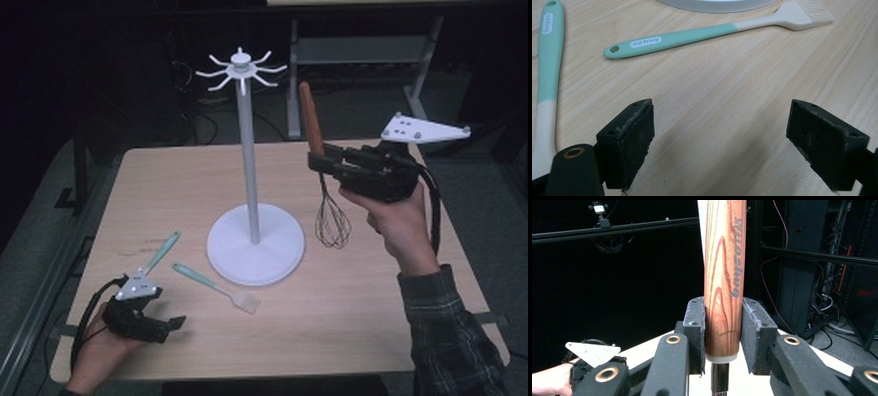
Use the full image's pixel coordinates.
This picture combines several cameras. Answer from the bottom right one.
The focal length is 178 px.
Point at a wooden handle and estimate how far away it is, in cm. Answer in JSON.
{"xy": [724, 277], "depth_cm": 8.9}
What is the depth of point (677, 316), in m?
1.330
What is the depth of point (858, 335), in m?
1.353
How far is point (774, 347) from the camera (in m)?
0.073
